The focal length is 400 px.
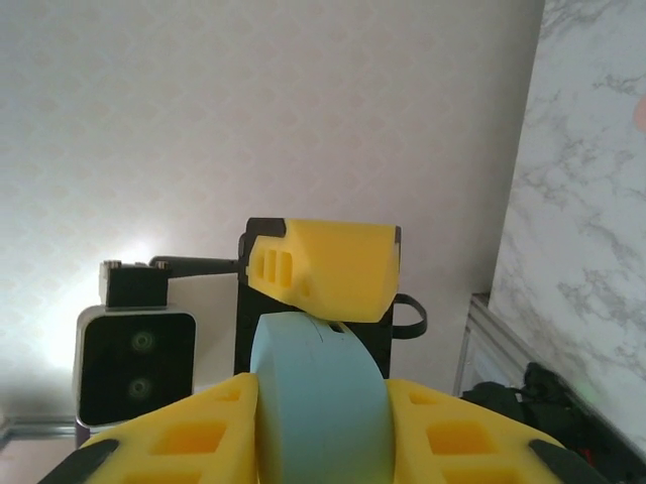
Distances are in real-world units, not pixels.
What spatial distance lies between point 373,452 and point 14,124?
767 millimetres

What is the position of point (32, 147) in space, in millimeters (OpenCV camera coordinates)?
(-462, -155, 629)

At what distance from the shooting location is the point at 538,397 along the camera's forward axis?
1.796ft

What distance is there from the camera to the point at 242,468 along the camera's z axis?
68 mm

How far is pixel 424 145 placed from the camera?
27.47 inches

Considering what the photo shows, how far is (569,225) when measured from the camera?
52.6 centimetres

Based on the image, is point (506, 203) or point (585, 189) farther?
point (506, 203)

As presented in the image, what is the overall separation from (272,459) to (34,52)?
74.5 cm

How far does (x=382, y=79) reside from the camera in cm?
65.8

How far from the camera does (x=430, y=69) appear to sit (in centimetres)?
66.3

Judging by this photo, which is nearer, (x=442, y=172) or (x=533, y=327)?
(x=533, y=327)

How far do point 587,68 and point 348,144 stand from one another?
348mm

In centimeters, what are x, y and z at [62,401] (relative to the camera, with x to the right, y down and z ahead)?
(-51.2, 30.8, 77.4)

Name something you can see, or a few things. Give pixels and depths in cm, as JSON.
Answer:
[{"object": "wall", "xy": [151, 151], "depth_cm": 64.8}]

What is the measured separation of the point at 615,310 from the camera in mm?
449

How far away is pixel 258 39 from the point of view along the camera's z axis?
619 mm

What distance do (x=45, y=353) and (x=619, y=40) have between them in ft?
3.297
